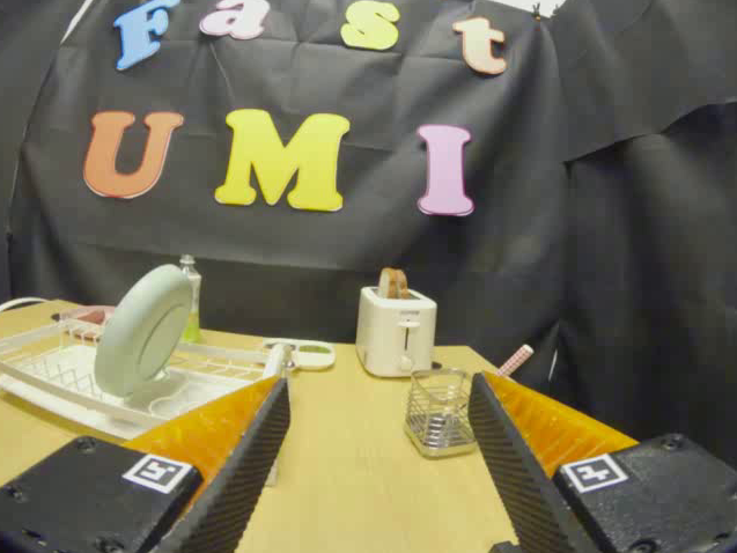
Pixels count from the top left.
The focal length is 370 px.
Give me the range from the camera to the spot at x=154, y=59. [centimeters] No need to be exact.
82
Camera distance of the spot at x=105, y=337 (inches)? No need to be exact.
12
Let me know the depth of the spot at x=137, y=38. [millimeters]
782
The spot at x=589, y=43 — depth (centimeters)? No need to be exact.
78
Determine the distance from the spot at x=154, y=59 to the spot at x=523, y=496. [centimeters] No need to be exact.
133
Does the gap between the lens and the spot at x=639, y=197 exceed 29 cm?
Yes
